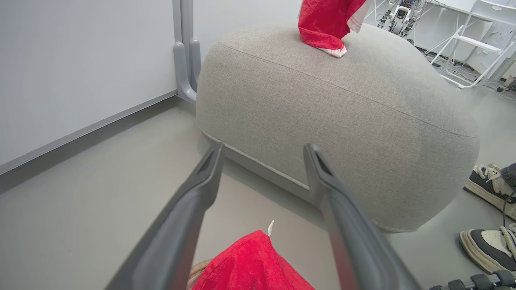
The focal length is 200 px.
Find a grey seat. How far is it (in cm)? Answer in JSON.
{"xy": [368, 104], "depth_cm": 31.2}
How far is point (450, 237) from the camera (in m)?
0.512
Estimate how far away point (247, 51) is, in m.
0.376
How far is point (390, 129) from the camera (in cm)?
30.5
